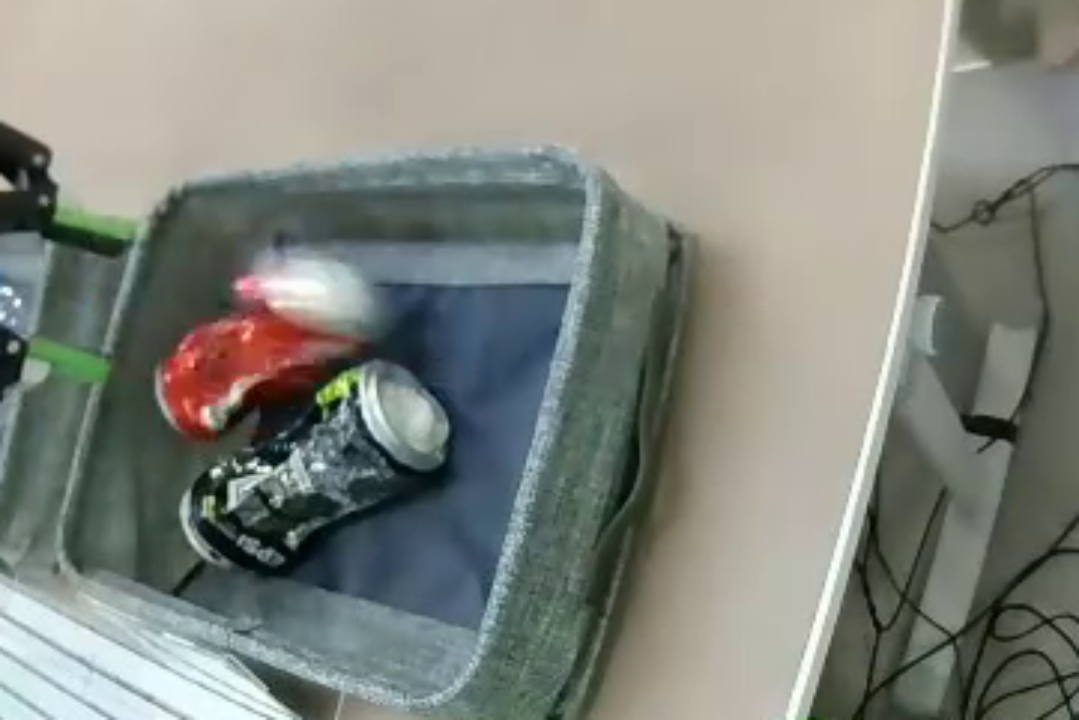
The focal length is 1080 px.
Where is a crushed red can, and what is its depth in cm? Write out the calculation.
Position in the image: (231, 365)
Endpoints: (232, 314), (272, 401)
Size in pixels = sqrt((272 - 232)^2 + (401 - 314)^2) = 96 px
Physical size: about 4.8 cm
Distance from the camera = focal length * physical size / size in pixels = 1080 * 4.8 / 96 = 54.0 cm
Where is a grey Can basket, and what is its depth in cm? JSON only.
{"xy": [509, 676], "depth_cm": 40.0}
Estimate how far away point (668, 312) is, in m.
0.437
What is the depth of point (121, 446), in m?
0.571
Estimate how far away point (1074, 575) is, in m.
1.128
